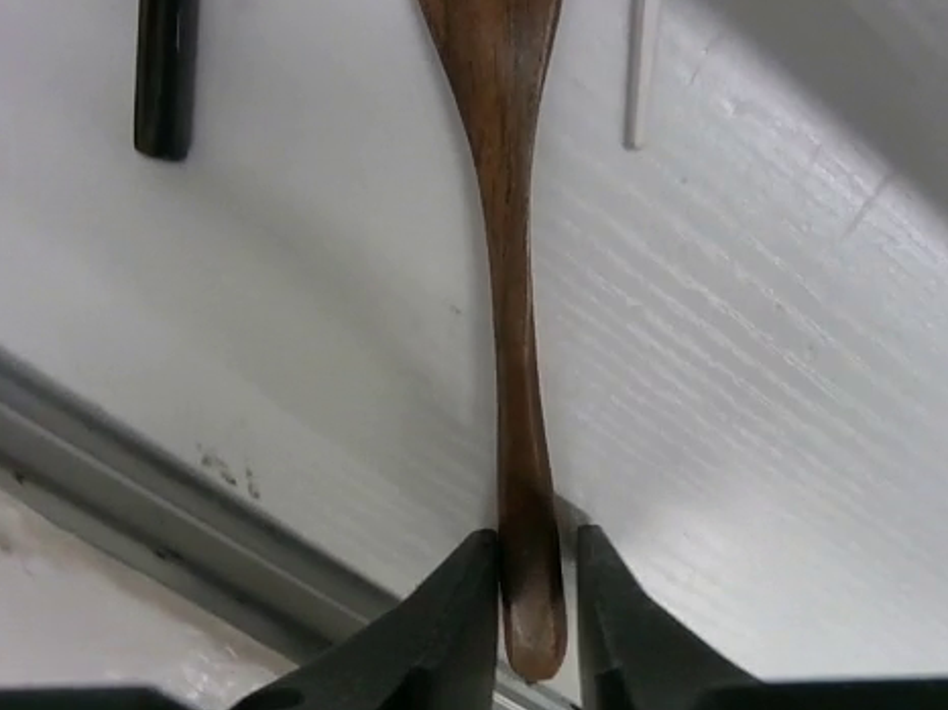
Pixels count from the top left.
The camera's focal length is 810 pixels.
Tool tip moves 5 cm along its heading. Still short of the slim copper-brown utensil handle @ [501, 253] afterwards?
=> Nope.
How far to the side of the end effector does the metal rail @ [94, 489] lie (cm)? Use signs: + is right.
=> -8.1
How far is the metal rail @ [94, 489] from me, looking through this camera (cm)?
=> 14.7
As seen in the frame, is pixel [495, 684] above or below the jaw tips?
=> Below.
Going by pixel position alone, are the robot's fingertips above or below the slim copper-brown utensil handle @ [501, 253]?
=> Below.
